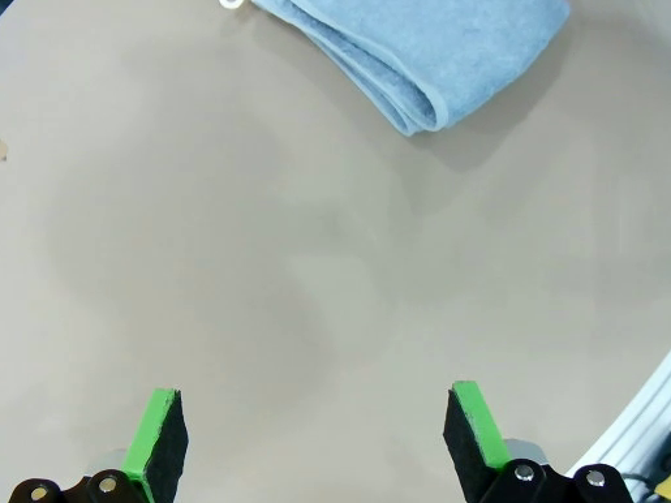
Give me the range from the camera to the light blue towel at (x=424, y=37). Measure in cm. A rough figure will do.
around 30 cm
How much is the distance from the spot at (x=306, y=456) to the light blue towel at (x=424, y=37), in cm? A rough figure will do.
around 30 cm
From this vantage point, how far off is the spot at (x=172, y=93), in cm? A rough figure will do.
around 30 cm
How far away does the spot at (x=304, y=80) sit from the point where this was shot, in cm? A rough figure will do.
around 30 cm
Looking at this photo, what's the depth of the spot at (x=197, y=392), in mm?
around 304 mm
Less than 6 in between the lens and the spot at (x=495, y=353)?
no
